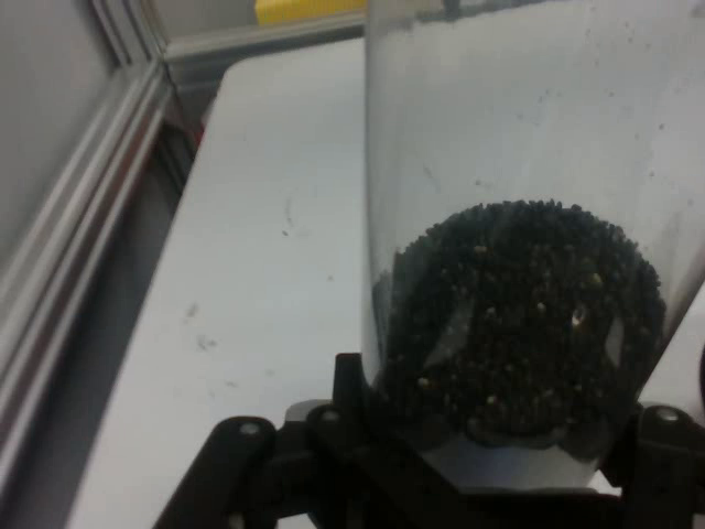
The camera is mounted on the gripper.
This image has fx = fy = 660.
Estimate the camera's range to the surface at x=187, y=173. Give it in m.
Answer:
1.028 m
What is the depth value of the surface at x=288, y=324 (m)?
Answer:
0.457 m
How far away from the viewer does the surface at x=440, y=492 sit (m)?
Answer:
0.101 m
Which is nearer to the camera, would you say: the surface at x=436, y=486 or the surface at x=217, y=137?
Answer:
the surface at x=436, y=486
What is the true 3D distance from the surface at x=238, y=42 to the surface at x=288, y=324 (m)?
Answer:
0.605 m
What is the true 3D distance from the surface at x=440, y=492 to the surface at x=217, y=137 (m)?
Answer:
0.617 m
